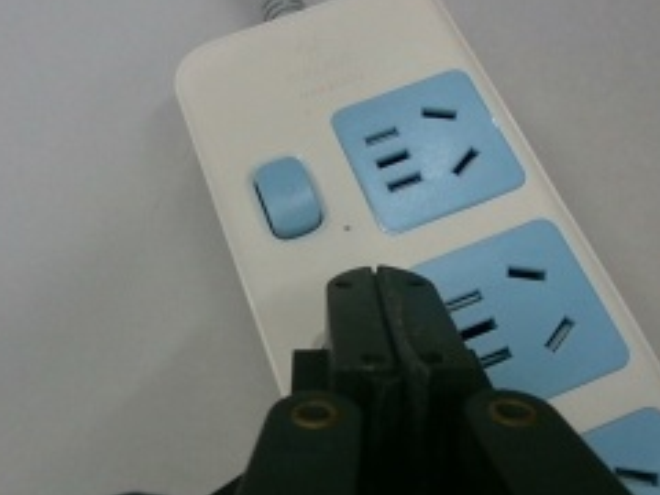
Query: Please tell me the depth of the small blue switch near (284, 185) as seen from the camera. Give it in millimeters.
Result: 133 mm
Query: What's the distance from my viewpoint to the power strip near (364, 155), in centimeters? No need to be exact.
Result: 14 cm
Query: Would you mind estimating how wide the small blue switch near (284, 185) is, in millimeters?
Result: 12 mm
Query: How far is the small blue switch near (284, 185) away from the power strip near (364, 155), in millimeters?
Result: 20 mm
